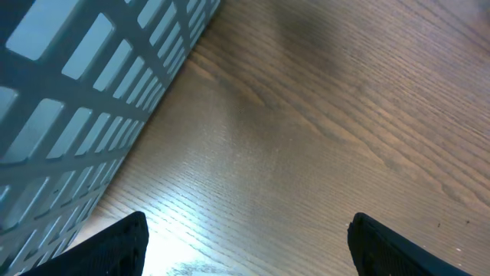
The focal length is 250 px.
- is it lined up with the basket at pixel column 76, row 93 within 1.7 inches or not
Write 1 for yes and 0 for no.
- 0
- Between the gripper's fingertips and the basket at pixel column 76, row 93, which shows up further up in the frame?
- the basket at pixel column 76, row 93
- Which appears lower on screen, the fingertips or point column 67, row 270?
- point column 67, row 270
